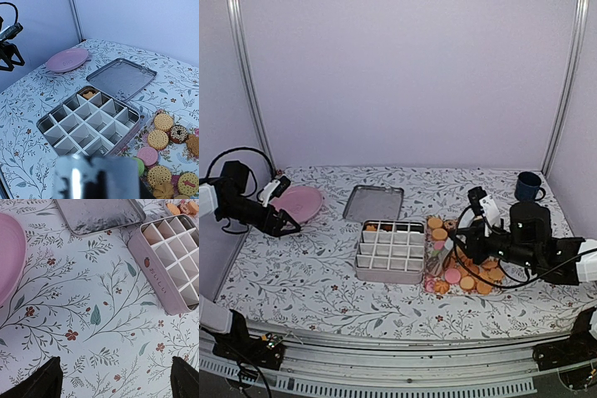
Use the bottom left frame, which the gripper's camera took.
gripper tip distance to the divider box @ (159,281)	8 in
